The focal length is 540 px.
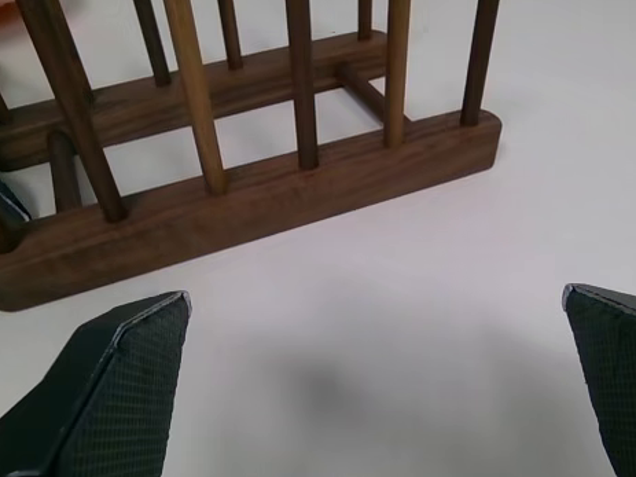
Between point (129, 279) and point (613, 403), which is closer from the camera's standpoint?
point (613, 403)

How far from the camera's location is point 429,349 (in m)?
0.164

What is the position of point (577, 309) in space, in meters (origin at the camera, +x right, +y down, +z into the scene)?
(0.048, 0.013, 0.098)

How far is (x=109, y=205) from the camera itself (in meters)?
0.192

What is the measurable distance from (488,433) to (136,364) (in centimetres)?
10.2

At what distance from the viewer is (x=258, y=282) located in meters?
0.197

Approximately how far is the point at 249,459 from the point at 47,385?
0.089 metres

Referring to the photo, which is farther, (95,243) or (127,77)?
(127,77)

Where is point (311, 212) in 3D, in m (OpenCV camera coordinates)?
(-0.003, -0.010, 0.217)

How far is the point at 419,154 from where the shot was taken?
0.730 ft

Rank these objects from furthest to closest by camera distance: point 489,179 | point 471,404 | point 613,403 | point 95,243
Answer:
1. point 489,179
2. point 95,243
3. point 471,404
4. point 613,403

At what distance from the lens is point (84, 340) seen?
74 millimetres

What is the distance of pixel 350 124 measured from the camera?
27.9cm

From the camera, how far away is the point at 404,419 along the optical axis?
0.490ft

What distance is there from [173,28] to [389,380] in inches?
4.71

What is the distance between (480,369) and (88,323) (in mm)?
114

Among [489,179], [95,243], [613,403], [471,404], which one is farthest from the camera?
[489,179]

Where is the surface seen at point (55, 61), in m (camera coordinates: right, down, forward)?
(-0.074, -0.050, 0.156)

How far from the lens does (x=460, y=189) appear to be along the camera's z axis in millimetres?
232

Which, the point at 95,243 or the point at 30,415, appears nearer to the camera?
the point at 30,415

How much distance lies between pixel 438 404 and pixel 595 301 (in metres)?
0.071

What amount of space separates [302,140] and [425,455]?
11.5cm

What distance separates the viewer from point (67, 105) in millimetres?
168
